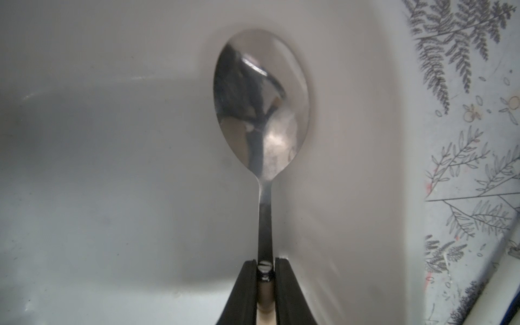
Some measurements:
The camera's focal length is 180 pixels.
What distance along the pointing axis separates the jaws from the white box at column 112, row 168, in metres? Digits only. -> 0.013
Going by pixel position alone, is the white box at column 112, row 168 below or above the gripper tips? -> above
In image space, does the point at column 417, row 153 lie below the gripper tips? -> no
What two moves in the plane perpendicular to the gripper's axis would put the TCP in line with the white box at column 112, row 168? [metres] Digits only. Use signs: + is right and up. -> [-0.070, 0.048]
